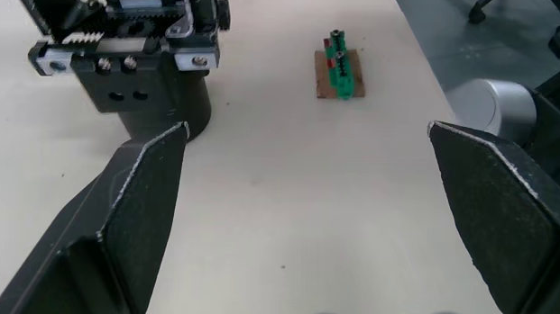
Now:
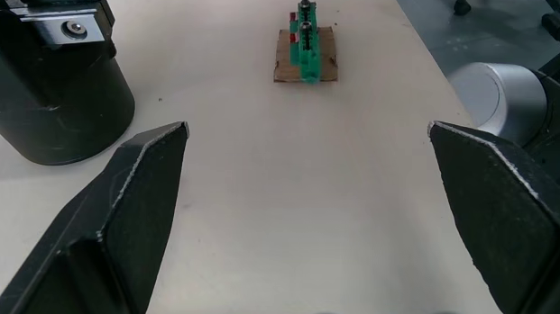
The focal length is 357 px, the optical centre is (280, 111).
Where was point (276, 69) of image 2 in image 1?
[317, 87]
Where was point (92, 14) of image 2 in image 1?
[213, 53]
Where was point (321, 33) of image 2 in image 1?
[349, 56]
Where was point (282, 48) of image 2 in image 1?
[320, 68]
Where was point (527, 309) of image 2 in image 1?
on the gripper
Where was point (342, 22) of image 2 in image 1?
[366, 46]
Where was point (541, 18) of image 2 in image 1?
[555, 29]
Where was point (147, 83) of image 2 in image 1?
[218, 90]
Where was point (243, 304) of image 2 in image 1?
[298, 246]
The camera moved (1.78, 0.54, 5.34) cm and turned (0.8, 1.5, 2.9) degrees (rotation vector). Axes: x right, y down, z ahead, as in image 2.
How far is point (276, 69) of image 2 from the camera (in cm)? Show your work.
Match in image 1: (317, 87)
Lens distortion: small
Corrected for the turn = (317, 87) rotated by (-0.8, -1.5, -2.9) degrees = (306, 90)
Shift in x = 306 − 276 = 30 px
Pixels from centre = 306 − 280 = 26 px
Depth = (focal length × move right − pixels from centre × move ahead) ÷ shift = (357 × 1.78 − 26 × 5.34) ÷ 30 = (635.46 − 138.84) ÷ 30 = 496.62 ÷ 30 = 16.6 cm
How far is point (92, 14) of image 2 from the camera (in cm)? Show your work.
Match in image 1: (213, 53)
Lens distortion: small
Corrected for the turn = (213, 53) rotated by (-0.8, -1.5, -2.9) degrees = (201, 62)
Shift in x = 201 − 92 = 109 px
Pixels from centre = 201 − 280 = -79 px
Depth = (focal length × move right − pixels from centre × move ahead) ÷ shift = (357 × 1.78 − (-79) × 5.34) ÷ 109 = (635.46 − (-421.86)) ÷ 109 = 1057.32 ÷ 109 = 9.7 cm
